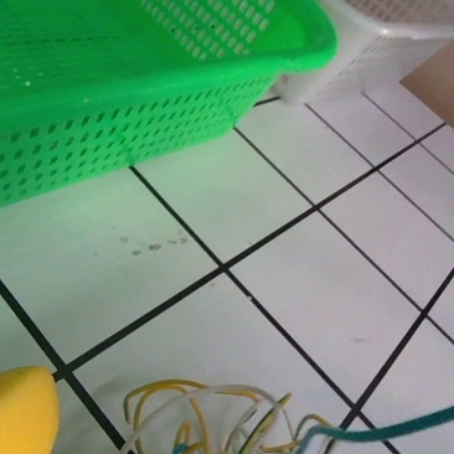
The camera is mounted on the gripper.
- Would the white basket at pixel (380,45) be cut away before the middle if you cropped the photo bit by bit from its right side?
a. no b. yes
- b
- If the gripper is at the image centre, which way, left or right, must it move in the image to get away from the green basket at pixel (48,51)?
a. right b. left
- a
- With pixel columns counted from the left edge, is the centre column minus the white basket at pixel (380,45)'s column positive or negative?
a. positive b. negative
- b
